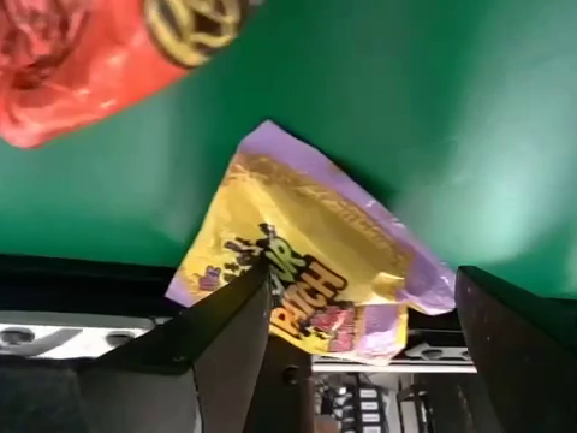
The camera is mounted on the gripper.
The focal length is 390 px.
Query: Estimate the distance between the camera and the crinkly yellow-and-purple packet near (x=311, y=267). I need it in millimeters. Roughly is fine.
Result: About 98 millimetres from the camera.
Query: Which is closest to the camera between the surface at (x=174, y=327) and the surface at (x=215, y=164)?
Result: The surface at (x=174, y=327), it seems.
Query: is the surface at (x=107, y=260) behind the surface at (x=404, y=260) depth-wise
(yes/no)
Result: yes
Query: Is the surface at (x=297, y=31) more than 36 millimetres from where the picture was taken? (yes/no)
Result: yes
Query: Measure the straight-line distance from the crinkly yellow-and-purple packet near (x=311, y=267) to the surface at (x=142, y=195). I need it in millimeters. Roughly is fine.
Result: 48 millimetres
Query: Judging by depth only, is the surface at (x=144, y=262) nearer to the viewer than the surface at (x=142, y=195)? (yes/no)
Result: no
Query: How far would I have to move to get from the surface at (x=144, y=262) to the surface at (x=297, y=31) in a straight line (millimeters)? Roughly is fine.
Result: 99 millimetres or so.
Query: Now find how far the surface at (x=174, y=327) is from the surface at (x=215, y=164). I need it in millimeters. Roughly is fine.
Result: Roughly 39 millimetres in a straight line.
